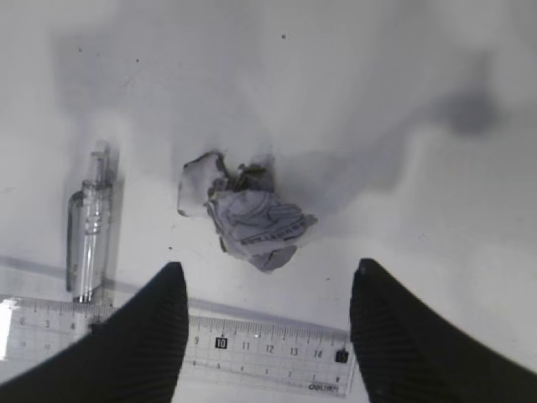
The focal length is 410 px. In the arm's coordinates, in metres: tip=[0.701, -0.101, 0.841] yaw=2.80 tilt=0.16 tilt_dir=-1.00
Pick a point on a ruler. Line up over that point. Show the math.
Ruler: pixel (265, 356)
Spot straight below the gripper: (271, 244)
Error right in the picture ≈ -0.004 m
Error up in the picture ≈ -0.061 m
Picture right, in the arm's axes = (cos(yaw), sin(yaw)) = (cos(2.80), sin(2.80)) = (-0.942, 0.335)
Picture up, in the arm's axes = (-sin(yaw), cos(yaw)) = (-0.335, -0.942)
Move = error right * picture right + error up * picture up = -0.004 * (-0.942, 0.335) + (-0.061) * (-0.335, -0.942) = (0.024, 0.056) m
Target = tip + move = (0.701, -0.101) + (0.024, 0.056) = (0.725, -0.045) m
Length of the move = sqrt(0.024^2 + 0.056^2) = 0.061 m
Lined up already (within 0.02 m)? 0.061 >= 0.02, so no
